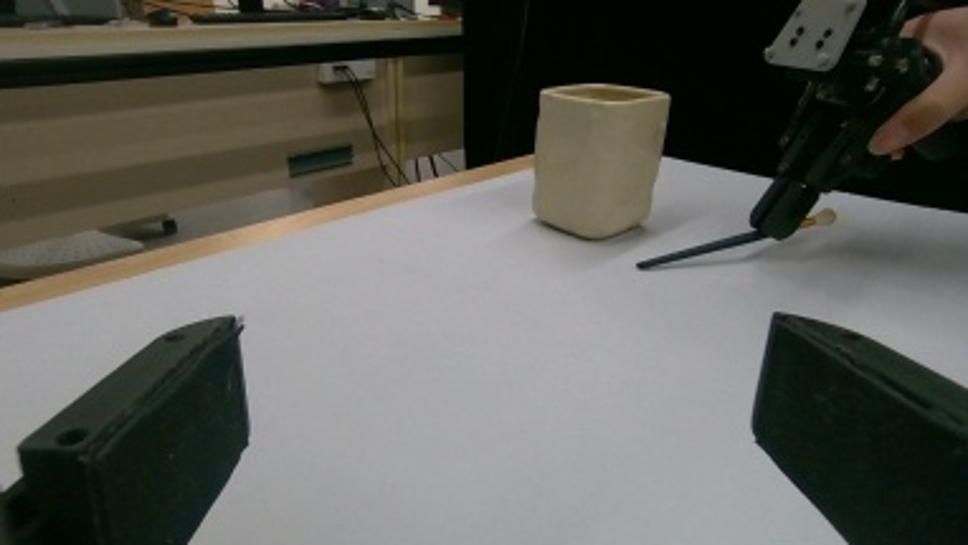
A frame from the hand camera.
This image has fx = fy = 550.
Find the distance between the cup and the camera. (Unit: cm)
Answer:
Measured from the camera, the cup is 40.6 cm away.
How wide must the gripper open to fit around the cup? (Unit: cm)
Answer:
Side to side, the width of the cup is about 9.8 cm.
